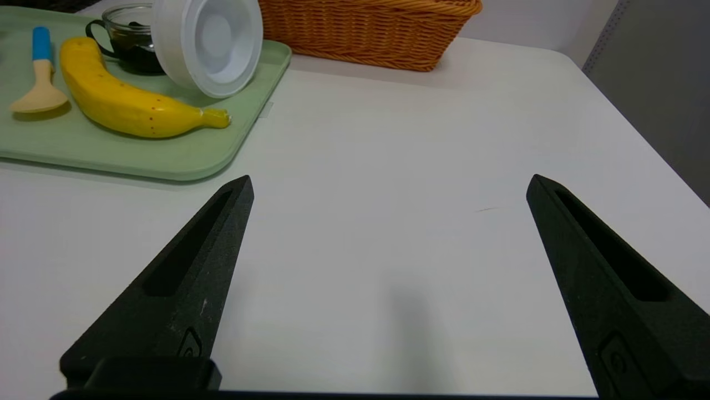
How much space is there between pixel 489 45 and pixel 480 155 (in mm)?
311

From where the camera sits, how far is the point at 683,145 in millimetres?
629

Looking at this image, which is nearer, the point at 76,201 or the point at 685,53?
the point at 76,201

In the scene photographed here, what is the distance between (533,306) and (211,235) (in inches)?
7.75

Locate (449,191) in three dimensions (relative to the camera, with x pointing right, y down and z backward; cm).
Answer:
(7.2, -0.8, -28.4)

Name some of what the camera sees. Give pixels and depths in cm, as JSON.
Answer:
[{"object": "banana", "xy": [127, 94], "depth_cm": 27.3}]

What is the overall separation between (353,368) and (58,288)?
0.538 feet

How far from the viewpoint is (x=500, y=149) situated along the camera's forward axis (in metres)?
0.337

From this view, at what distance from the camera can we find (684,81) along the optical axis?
0.597m

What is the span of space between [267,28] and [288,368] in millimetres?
396

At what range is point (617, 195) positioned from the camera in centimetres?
30.4

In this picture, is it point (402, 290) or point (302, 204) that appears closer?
point (402, 290)

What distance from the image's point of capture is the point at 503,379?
0.181 m

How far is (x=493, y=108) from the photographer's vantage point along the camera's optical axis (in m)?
0.394

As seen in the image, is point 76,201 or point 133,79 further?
point 133,79

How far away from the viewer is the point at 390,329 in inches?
7.67

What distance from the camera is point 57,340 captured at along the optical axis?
0.567 feet

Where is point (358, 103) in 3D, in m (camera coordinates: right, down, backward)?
(0.001, -0.101, -0.370)
